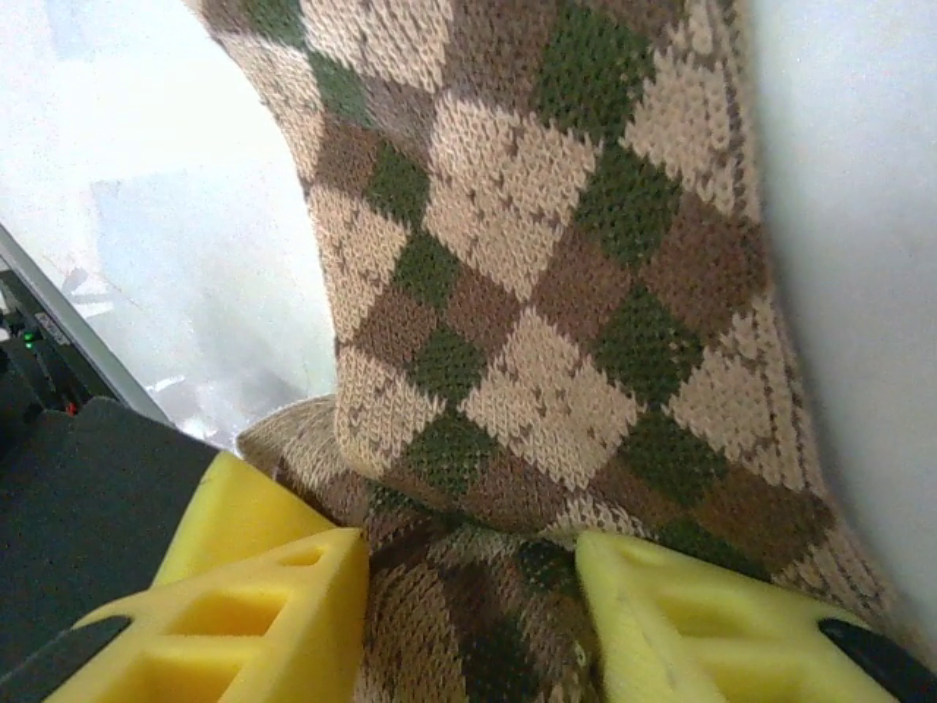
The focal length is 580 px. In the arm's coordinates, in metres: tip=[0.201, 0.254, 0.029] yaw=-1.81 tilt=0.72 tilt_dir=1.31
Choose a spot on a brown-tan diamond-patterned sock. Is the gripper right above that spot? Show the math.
Brown-tan diamond-patterned sock: pixel (529, 175)
Where the gripper would land: (474, 557)
Offset right in the picture ≈ 0.000 m
Offset up in the picture ≈ 0.060 m
Picture right, in the arm's axes = (cos(yaw), sin(yaw)) = (cos(-1.81), sin(-1.81)) = (-0.237, -0.972)
Picture up, in the arm's axes = (-sin(yaw), cos(yaw)) = (0.972, -0.237)
Move = offset right · picture right + offset up · picture up = 0.000 · (-0.237, -0.972) + 0.060 · (0.972, -0.237) = (0.058, -0.014) m
New position = tip + move = (0.201, 0.254) + (0.058, -0.014) = (0.259, 0.240) m
Length of the move = √(0.058² + (-0.014)²) = 0.060 m
Lined up (within 0.02 m)? 0.060 ≥ 0.02, so no
